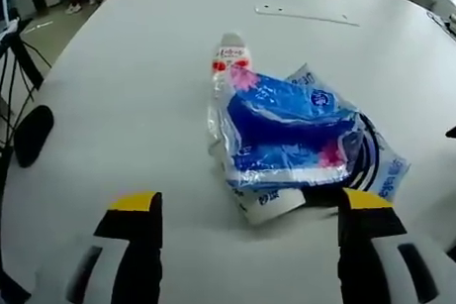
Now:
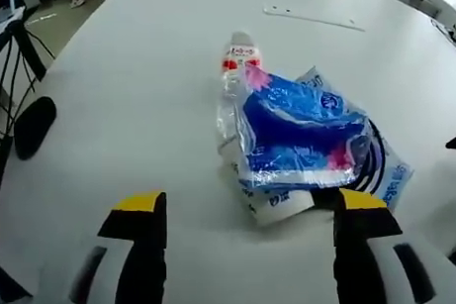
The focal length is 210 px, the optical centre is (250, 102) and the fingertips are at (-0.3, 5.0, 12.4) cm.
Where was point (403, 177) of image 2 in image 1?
[399, 172]
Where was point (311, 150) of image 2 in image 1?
[300, 148]
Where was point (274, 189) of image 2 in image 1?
[262, 188]
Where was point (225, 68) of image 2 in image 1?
[214, 70]
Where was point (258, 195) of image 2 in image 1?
[248, 194]
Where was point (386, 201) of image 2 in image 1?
[383, 197]
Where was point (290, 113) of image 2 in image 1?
[275, 112]
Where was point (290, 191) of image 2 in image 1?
[279, 190]
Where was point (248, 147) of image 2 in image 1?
[233, 147]
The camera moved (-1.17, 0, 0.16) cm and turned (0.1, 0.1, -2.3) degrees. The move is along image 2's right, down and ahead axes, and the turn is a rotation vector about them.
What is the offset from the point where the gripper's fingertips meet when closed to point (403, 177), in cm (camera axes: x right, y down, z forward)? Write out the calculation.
Match in image 1: (399, 172)
Lens distortion: too large to triangulate
Depth by eye ≈ 21.1 cm
Right of the camera ≈ 20.4 cm
Down from the camera ≈ 10.0 cm
From the fingertips = (right, down, depth) - fingertips = (20.4, 10.0, 21.1) - (-0.3, 5.0, 12.4) = (20.7, 5.0, 8.7) cm
Between the fingers? no
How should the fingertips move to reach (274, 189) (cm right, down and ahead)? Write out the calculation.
Match in image 1: (262, 188)
Lens distortion: small
Without the rotation = (262, 188) rotated by (-0.1, -0.1, 2.3) degrees = (258, 189)
Disparity in x = 258 - 274 = -16 px
Pixels from centre = 258 - 250 = 8 px
Depth = (focal length · move right - pixels from centre · move ahead) / disparity = (210 · (-1.17) - 8 · 0.16) / (-16) = (-245.7 - 1.28) / (-16) = -246.98 / (-16) = 15.4 cm
Right of the camera ≈ 1.9 cm
Down from the camera ≈ 6.8 cm
From the fingertips = (right, down, depth) - fingertips = (1.9, 6.8, 15.4) - (-0.3, 5.0, 12.4) = (2.2, 1.8, 3.0) cm
Between the fingers? no
